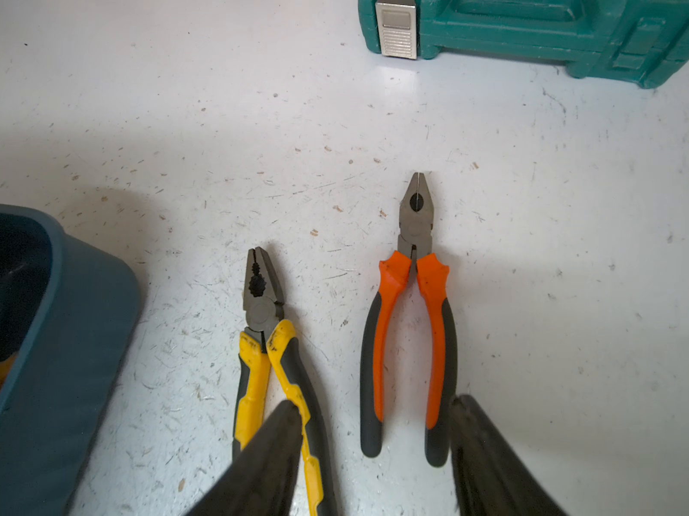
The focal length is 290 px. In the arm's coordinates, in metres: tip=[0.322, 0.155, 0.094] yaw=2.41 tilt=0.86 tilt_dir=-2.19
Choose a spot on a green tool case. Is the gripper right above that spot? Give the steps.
Green tool case: pixel (553, 35)
Where the gripper would land: (397, 401)
Offset right in the picture: about 0.118 m
Offset up in the picture: about 0.224 m
Picture right, in the arm's axes = (cos(yaw), sin(yaw)) = (cos(2.41), sin(2.41)) = (-0.744, 0.668)
Picture up, in the arm's axes = (-sin(yaw), cos(yaw)) = (-0.668, -0.744)
Move = offset right * picture right + offset up * picture up = 0.118 * (-0.744, 0.668) + 0.224 * (-0.668, -0.744) = (-0.237, -0.088) m
Goal = tip + move = (0.322, 0.155) + (-0.237, -0.088) = (0.085, 0.067) m
Distance to move = sqrt((-0.237)^2 + (-0.088)^2) = 0.253 m
Lined up (within 0.02 m)? 0.253 >= 0.02, so no
